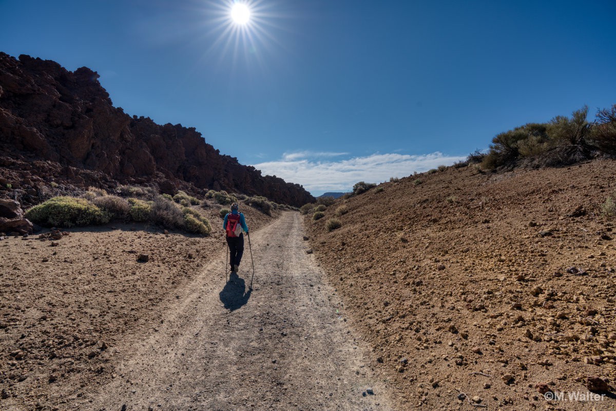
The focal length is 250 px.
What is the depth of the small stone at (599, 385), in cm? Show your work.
Endpoints: (586, 384), (607, 384)
True size ≈ 20.3 cm
Size in the image = 607 − 586 = 21 px
Depth = focal length × true size ÷ size in the image = 250 × 20.3 ÷ 21 = 241.7 cm
